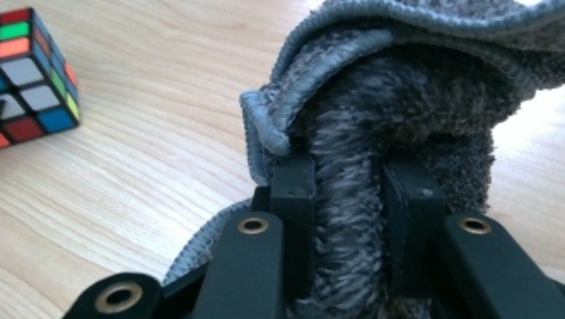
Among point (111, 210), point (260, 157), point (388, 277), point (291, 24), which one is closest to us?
point (388, 277)

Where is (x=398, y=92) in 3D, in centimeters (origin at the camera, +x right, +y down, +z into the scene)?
(2.7, -1.5, 8.3)

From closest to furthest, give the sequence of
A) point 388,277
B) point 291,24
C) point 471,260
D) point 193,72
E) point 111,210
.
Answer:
point 471,260
point 388,277
point 111,210
point 193,72
point 291,24

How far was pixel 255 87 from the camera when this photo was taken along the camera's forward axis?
26.4 cm

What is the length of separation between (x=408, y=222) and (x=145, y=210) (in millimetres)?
164

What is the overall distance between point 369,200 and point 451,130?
0.031 m

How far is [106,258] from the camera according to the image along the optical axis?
18.9 centimetres

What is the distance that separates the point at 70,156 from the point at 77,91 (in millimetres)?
59

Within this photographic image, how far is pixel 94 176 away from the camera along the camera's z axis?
0.730 feet

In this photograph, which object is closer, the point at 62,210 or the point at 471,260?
the point at 471,260

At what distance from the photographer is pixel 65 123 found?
0.802ft

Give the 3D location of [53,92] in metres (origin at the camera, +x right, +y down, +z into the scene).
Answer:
(-0.133, -0.039, 0.226)

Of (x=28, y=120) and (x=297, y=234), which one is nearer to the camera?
(x=297, y=234)

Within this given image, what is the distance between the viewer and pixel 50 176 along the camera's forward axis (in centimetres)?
22.5

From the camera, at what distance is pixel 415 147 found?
0.100 metres

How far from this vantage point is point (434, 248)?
7.1 cm

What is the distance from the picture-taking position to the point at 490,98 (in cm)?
8.6

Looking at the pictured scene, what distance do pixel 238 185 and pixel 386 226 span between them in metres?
0.137

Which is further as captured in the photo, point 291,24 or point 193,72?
point 291,24

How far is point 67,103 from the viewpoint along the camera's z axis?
0.237 m

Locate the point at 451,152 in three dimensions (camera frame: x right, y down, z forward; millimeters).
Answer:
(49, -2, 105)

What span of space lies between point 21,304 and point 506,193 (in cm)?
24.4

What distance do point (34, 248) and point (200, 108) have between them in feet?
0.391
